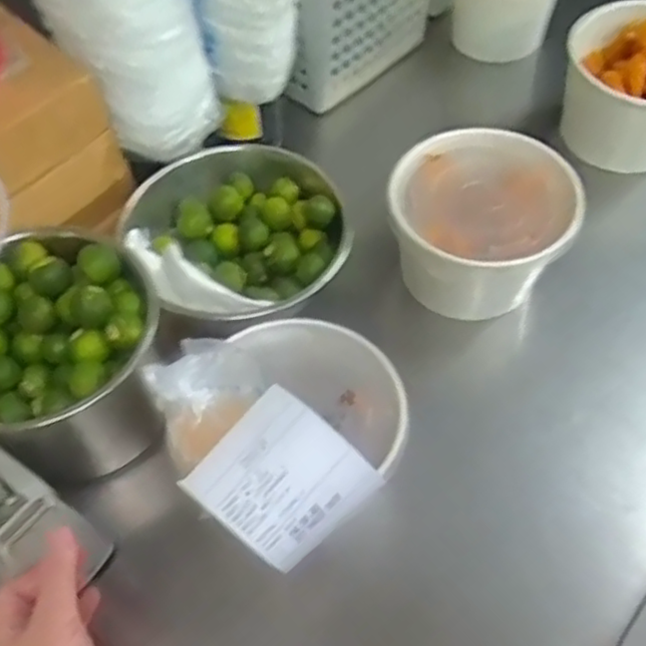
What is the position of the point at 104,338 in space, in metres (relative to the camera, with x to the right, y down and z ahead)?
(-0.138, 0.012, 0.424)

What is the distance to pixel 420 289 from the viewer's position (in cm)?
54.4

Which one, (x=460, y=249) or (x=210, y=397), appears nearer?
(x=210, y=397)

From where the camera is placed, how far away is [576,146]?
64.8 centimetres

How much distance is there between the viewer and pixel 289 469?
1.186 ft

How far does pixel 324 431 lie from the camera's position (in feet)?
1.21

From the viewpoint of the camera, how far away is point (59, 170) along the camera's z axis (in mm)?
517

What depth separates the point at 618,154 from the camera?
24.85 inches

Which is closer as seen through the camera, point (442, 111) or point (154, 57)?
point (154, 57)

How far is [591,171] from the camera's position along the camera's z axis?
0.66 metres

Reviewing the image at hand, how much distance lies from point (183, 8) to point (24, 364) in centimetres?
26.9

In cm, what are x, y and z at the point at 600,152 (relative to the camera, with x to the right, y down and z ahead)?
(24.7, -14.6, 63.6)

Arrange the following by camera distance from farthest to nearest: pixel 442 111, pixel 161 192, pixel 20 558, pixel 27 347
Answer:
pixel 442 111 > pixel 161 192 > pixel 27 347 > pixel 20 558

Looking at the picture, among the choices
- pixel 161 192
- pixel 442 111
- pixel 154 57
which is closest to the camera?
pixel 154 57

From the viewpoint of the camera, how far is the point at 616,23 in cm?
65.3

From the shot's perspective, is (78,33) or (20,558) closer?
(20,558)

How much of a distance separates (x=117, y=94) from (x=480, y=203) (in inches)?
10.67

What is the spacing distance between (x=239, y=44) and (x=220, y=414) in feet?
1.02

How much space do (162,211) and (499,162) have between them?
278mm

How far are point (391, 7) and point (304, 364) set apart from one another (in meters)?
0.41

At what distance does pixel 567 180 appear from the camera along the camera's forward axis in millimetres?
513

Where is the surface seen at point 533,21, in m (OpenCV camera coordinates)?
(0.199, -0.278, 0.695)

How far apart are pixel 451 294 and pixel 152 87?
26.5 centimetres
